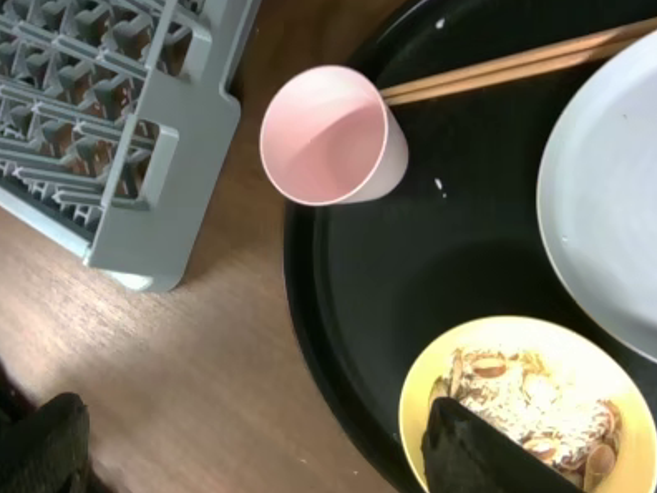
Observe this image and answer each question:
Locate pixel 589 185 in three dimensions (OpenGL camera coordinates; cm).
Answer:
(14.3, 3.5, -32.0)

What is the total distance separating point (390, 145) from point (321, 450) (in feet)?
0.736

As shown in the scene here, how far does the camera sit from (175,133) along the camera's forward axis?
1.204 ft

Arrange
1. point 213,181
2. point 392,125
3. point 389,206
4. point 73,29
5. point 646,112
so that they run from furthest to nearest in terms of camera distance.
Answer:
point 73,29 > point 213,181 > point 389,206 > point 646,112 > point 392,125

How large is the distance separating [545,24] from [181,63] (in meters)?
0.232

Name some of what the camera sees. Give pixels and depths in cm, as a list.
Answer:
- yellow bowl [531, 429]: 32.0 cm
- pink cup [332, 135]: 32.8 cm
- chopsticks [523, 62]: 33.7 cm

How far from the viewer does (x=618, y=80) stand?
0.308 metres

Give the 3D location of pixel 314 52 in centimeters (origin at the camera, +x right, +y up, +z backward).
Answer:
(-1.1, 14.4, -39.5)

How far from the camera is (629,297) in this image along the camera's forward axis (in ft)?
1.028

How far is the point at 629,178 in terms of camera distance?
31.5 cm

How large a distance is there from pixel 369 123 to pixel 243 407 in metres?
0.233

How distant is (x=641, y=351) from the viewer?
0.985ft

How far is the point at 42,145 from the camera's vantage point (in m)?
0.493

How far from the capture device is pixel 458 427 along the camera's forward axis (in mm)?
86

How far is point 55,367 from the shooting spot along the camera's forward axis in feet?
1.615

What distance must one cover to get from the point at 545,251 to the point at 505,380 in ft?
0.257

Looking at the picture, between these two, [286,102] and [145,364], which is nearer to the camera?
[286,102]

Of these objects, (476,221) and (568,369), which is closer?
(568,369)
